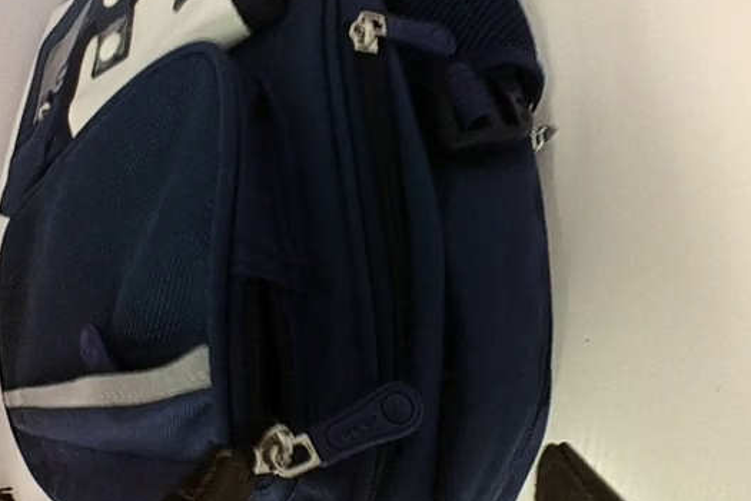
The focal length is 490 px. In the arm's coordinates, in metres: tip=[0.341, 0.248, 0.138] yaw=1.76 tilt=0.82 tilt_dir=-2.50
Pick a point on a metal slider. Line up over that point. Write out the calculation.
Metal slider: at (279, 450)
Going straight down, the gripper lands at: (490, 422)
Error right in the image: about -0.031 m
Error up in the image: about 0.001 m
Image right, in the arm's axes = (cos(yaw), sin(yaw)) = (cos(1.76), sin(1.76)) = (-0.188, 0.982)
Image up, in the arm's axes = (-sin(yaw), cos(yaw)) = (-0.982, -0.188)
Move = error right * image right + error up * image up = -0.031 * (-0.188, 0.982) + 0.001 * (-0.982, -0.188) = (0.005, -0.031) m
New position = tip + move = (0.341, 0.248) + (0.005, -0.031) = (0.346, 0.217) m
Length of the move = sqrt(0.005^2 + (-0.031)^2) = 0.031 m
Lined up before the move (within 0.02 m)? 0.031 >= 0.02, so no
